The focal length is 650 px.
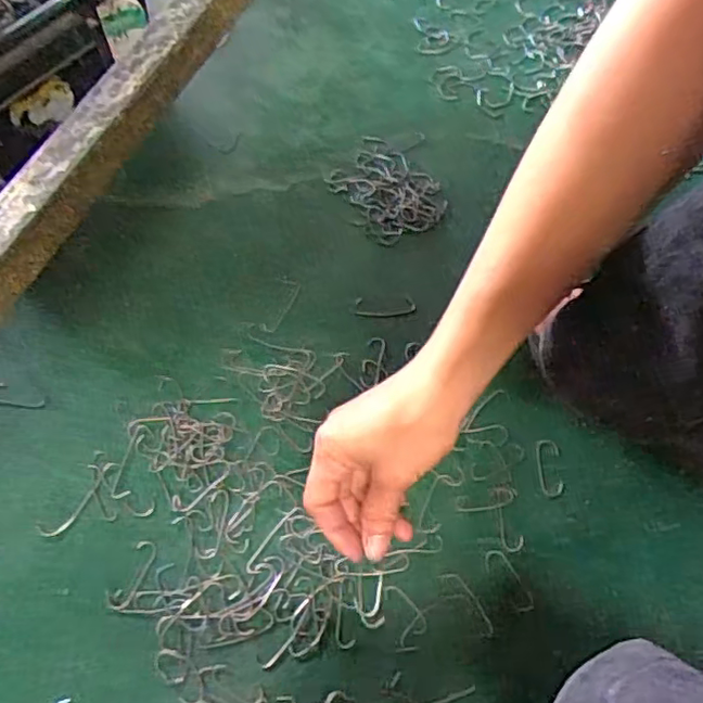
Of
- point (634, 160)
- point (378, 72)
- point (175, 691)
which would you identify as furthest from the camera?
point (378, 72)

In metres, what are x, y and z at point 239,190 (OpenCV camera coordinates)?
(-0.098, -0.141, 0.567)

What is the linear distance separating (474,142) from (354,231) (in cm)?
15.5

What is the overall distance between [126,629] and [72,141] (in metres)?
0.300

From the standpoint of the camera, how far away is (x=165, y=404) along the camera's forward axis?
47.4 cm

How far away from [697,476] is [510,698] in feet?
0.643

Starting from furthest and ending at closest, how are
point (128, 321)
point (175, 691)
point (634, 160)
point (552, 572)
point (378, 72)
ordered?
point (378, 72), point (128, 321), point (552, 572), point (175, 691), point (634, 160)

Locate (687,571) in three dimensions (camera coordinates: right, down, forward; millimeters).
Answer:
(223, 146, 430)

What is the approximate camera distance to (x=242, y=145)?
0.592 m

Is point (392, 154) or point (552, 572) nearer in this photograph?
point (552, 572)

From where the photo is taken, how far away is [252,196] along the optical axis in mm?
567

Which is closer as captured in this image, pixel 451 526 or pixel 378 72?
pixel 451 526

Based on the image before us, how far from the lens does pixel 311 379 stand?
1.593 feet

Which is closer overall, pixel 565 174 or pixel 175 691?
pixel 565 174

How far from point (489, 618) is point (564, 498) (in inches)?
3.86

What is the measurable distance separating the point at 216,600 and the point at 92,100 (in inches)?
12.61

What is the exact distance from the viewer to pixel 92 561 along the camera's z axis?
42.7cm

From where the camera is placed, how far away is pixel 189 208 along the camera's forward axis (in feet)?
1.824

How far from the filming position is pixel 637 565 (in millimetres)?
434

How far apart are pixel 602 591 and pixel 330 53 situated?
21.75 inches

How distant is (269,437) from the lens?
465 millimetres

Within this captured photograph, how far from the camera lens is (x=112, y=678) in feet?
1.297

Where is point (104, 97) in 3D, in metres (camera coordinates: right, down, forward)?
(-0.150, -0.155, 0.394)
